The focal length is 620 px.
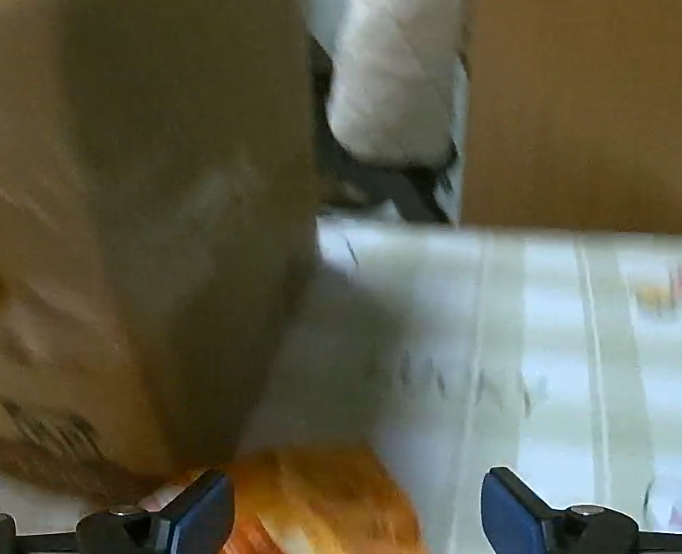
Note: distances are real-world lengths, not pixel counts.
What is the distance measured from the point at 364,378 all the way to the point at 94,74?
0.22 m

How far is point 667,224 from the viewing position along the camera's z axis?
0.49 metres

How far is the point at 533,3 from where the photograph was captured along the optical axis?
47.0 centimetres

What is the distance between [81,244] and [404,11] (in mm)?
605

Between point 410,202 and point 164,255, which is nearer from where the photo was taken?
point 164,255

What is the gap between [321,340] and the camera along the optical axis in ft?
1.15

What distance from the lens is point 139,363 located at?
19.6 centimetres

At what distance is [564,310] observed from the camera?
1.195ft

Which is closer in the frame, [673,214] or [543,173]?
[673,214]

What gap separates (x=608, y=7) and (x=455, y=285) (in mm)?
262

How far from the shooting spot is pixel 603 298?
14.68 inches

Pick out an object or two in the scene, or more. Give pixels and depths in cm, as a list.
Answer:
- box (11, 218): 16.1 cm
- table (553, 353): 33.2 cm

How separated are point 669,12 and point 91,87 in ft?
1.37

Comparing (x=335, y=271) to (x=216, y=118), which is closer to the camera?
(x=216, y=118)

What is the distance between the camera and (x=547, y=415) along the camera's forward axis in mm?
295

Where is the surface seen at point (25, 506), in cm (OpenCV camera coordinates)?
(-15.5, 10.7, 26.2)

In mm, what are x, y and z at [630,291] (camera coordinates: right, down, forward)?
(188, 7, 378)

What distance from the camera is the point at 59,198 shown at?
157 mm
